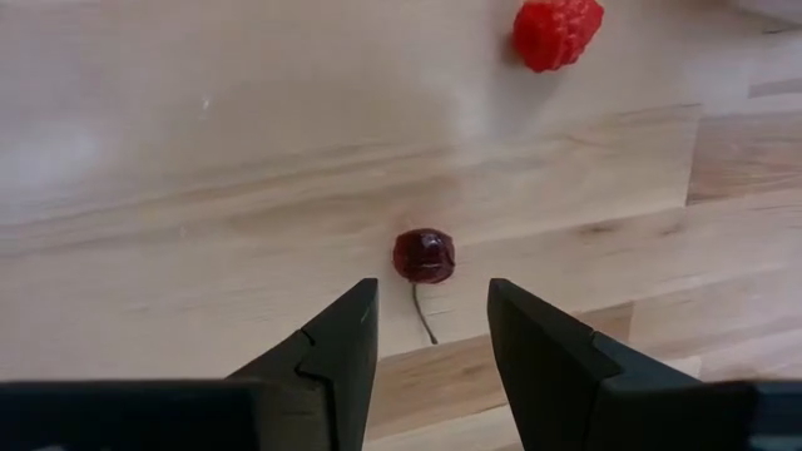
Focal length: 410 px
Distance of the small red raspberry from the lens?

Close to 0.119 m.

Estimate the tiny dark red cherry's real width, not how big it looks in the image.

It's about 0.022 m across.

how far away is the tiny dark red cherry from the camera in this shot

Roughly 0.136 m from the viewpoint.

